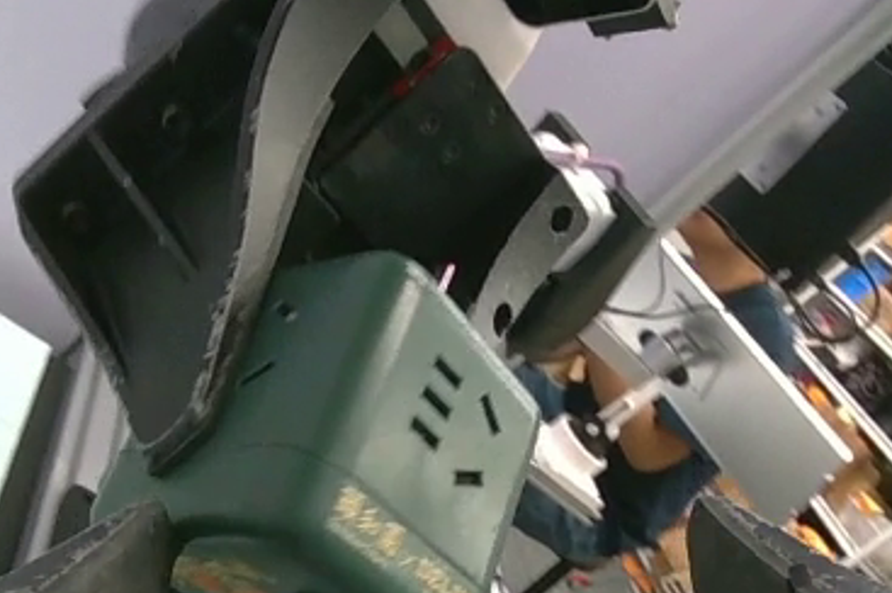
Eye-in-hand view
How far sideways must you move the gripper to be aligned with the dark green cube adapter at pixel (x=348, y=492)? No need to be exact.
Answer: left: 1cm
